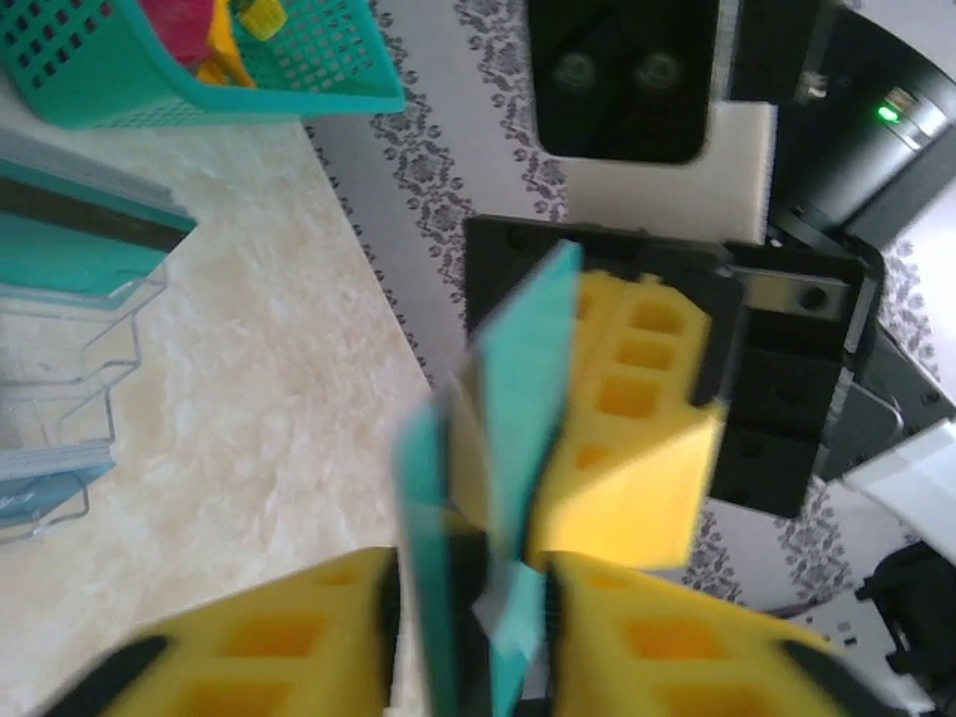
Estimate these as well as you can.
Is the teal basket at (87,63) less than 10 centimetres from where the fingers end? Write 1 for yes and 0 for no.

0

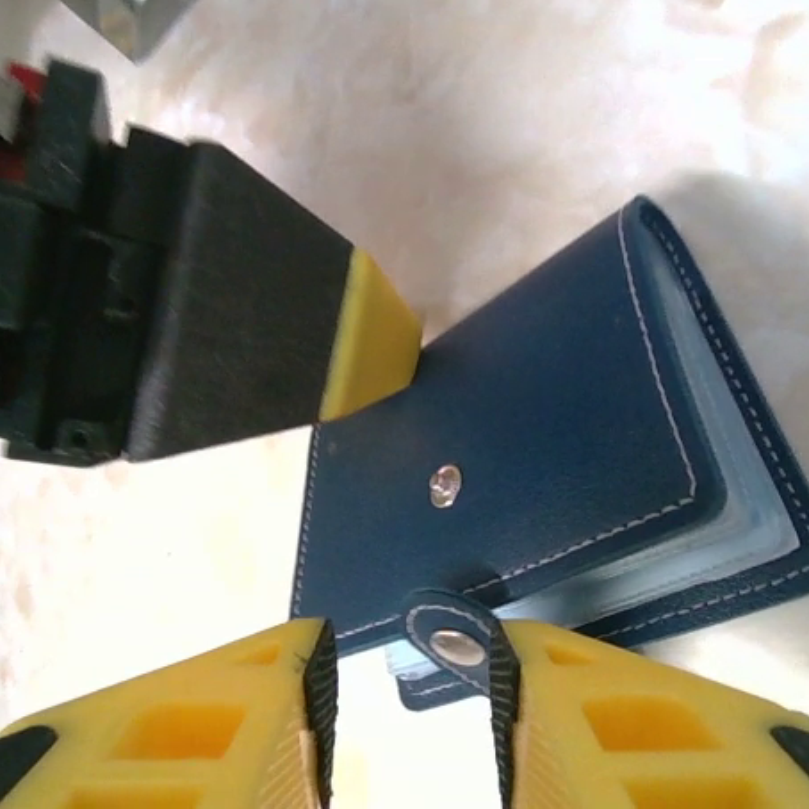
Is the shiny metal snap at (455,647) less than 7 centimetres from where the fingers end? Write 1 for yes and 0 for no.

1

